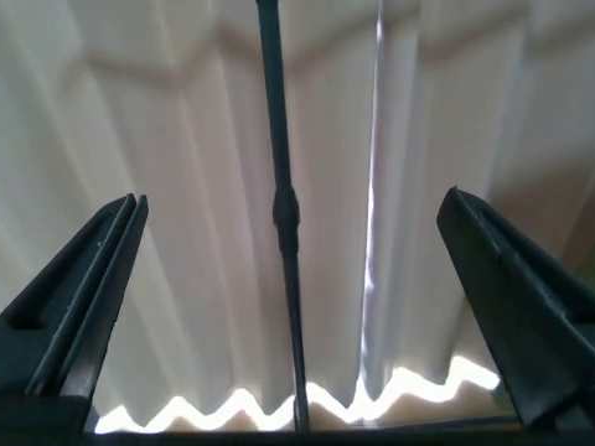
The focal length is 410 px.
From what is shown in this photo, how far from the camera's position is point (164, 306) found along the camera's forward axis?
31.55 inches

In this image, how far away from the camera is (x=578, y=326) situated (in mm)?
100

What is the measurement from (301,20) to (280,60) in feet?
0.615

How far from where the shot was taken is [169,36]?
531 mm

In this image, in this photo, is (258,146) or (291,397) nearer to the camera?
(258,146)

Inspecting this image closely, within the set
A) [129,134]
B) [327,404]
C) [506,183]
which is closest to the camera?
[129,134]

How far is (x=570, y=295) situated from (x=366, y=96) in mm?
506

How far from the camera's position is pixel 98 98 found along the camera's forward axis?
518 mm

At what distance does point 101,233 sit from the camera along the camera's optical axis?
0.121 m

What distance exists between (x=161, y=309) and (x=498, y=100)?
70.6 centimetres

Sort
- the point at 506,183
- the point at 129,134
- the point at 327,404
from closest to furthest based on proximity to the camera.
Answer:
the point at 129,134 < the point at 506,183 < the point at 327,404

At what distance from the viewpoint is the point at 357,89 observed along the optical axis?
575 mm

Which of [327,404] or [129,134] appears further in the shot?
[327,404]

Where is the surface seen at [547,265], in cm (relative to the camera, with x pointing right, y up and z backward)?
(6.7, -1.2, -11.6)

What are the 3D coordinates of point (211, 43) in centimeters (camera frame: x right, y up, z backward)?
(-11.0, 22.7, -50.3)

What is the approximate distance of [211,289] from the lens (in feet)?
2.688

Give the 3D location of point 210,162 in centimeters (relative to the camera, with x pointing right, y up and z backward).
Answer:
(-14.4, 9.8, -64.6)

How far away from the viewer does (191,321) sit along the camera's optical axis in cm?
83.9

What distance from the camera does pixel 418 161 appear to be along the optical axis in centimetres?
68.8

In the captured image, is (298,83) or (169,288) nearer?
(298,83)

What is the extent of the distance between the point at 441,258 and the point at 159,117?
0.601 m

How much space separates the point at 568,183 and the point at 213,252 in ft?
2.135

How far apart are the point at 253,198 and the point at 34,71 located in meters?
0.361
